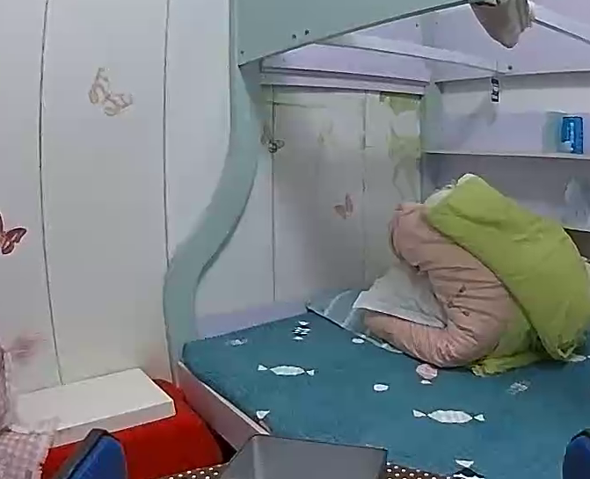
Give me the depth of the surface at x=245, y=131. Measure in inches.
70.7in from the camera.
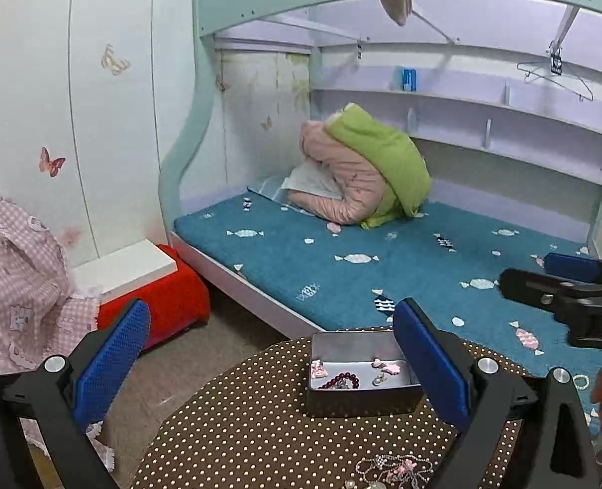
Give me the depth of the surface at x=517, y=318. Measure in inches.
31.9in from the camera.
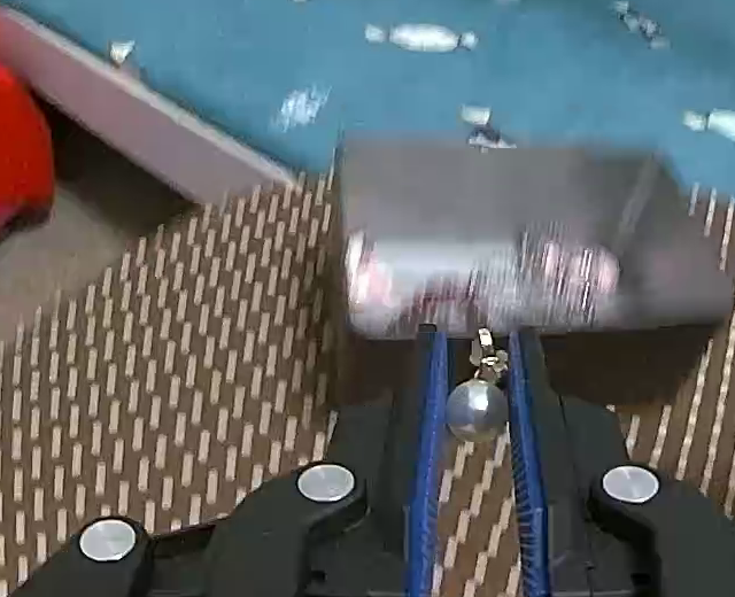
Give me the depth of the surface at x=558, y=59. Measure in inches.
40.3in from the camera.
